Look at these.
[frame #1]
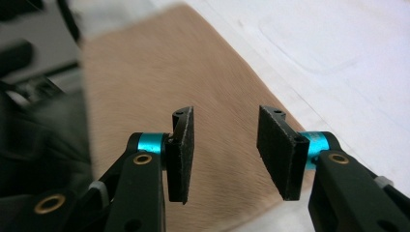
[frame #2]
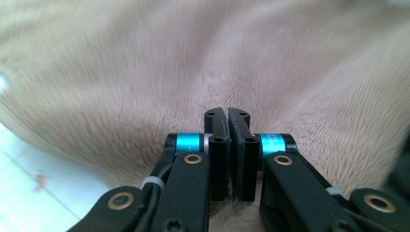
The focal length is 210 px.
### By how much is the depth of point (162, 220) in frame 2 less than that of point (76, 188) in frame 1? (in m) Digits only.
0.269

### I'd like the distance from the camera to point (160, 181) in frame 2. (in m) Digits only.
0.067

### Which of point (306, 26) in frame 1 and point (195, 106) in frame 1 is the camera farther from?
point (306, 26) in frame 1

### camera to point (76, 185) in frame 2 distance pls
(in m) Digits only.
0.117

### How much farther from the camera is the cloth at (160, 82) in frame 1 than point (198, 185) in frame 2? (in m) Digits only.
0.231

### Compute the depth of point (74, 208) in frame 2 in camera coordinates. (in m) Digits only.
0.111

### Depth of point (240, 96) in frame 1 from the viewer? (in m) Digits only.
0.258

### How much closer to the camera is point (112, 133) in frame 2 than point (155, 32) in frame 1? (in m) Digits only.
0.258

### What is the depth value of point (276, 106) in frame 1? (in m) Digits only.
0.242

